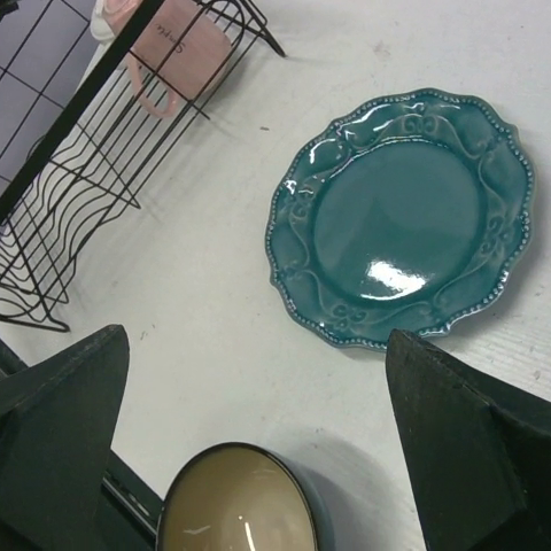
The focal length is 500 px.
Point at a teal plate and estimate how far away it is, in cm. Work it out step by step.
Location: (400, 224)
Edges: (266, 251), (534, 186)
Apparent size = √((534 - 266)² + (251 - 186)²) = 276 px
Physical size ≈ 19.8 cm
Depth = focal length × physical size / apparent size = 500 × 19.8 / 276 = 35.9 cm
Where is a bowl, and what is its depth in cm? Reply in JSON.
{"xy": [243, 504], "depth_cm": 36.0}
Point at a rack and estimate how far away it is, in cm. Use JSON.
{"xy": [21, 172], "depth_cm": 42.0}
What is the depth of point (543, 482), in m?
0.07
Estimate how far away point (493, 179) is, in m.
0.34
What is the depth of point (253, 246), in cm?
45.6
